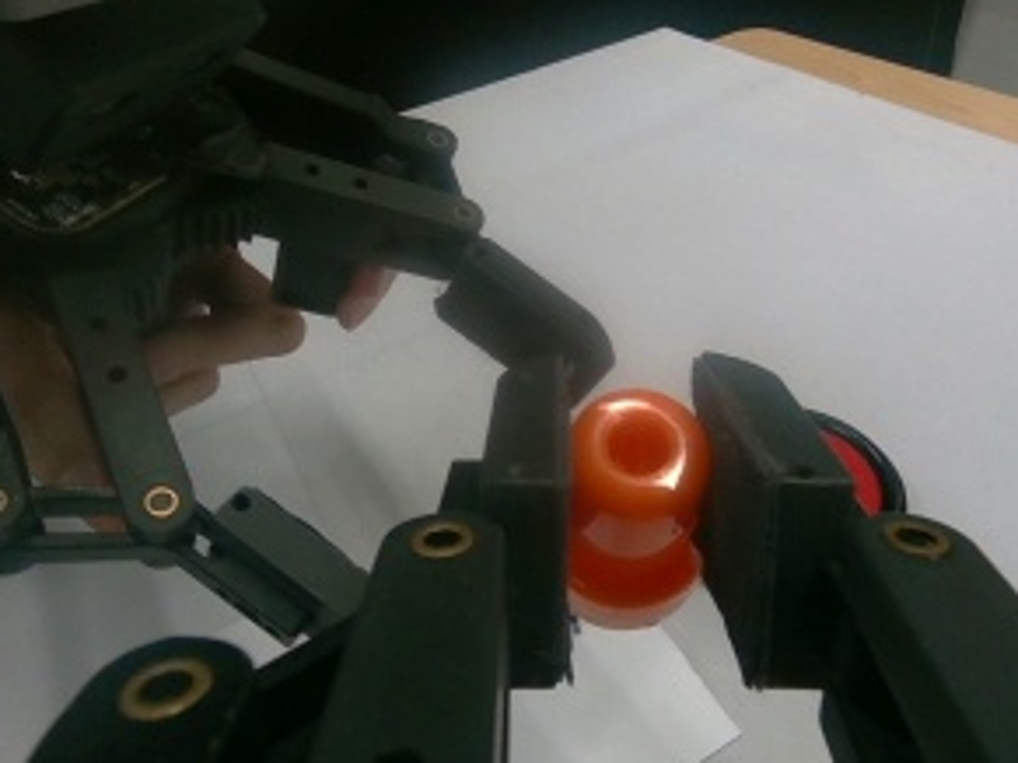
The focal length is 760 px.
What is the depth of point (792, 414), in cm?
8.7
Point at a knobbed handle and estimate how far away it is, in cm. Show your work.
Position in the image: (631, 505)
Endpoints: (634, 625), (642, 390)
Size in the image = √((642 − 634)² + (625 − 390)²) = 235 px
Physical size ≈ 2.9 cm
Depth = focal length × physical size ÷ size in the image = 760 × 2.9 ÷ 235 = 9.4 cm
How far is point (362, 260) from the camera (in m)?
0.17
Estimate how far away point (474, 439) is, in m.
0.28
